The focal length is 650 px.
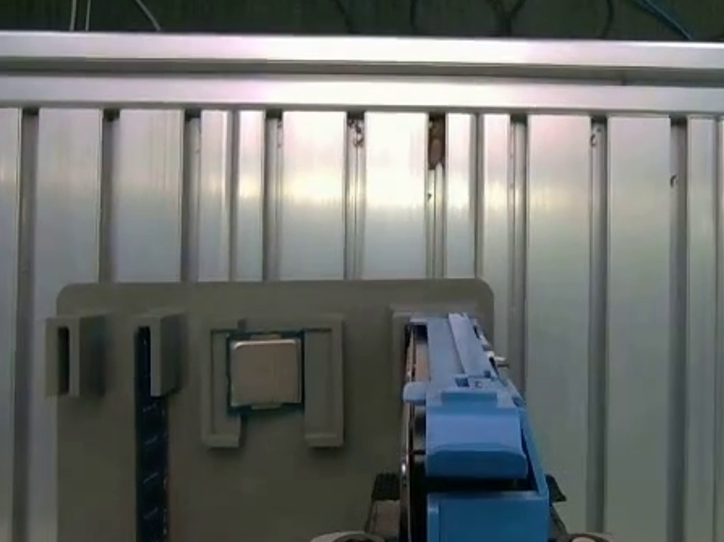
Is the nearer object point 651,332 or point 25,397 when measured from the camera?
point 651,332

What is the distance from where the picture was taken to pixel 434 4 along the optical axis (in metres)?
1.149

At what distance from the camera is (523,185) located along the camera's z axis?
0.312 m

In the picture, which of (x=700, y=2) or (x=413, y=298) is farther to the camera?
(x=700, y=2)

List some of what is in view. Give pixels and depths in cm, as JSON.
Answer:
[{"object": "disk", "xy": [464, 427], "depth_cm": 11.8}, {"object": "small square processor chip", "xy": [263, 371], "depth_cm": 30.0}]

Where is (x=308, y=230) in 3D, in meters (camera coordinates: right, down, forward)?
(-0.026, -0.020, 0.317)

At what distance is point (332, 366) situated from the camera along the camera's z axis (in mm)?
300

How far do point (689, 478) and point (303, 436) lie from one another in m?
0.189

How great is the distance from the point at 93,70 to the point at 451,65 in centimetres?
18.0

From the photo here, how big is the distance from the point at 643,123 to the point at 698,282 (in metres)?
0.083

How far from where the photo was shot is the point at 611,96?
305 mm

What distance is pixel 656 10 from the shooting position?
1120 mm

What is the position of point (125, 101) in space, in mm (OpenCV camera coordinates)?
(-116, -84, 324)

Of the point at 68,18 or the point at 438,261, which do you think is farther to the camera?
the point at 68,18

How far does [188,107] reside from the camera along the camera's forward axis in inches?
12.72

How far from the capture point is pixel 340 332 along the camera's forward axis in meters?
0.300

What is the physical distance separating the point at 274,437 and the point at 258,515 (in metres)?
0.037

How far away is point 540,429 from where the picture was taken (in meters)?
0.308
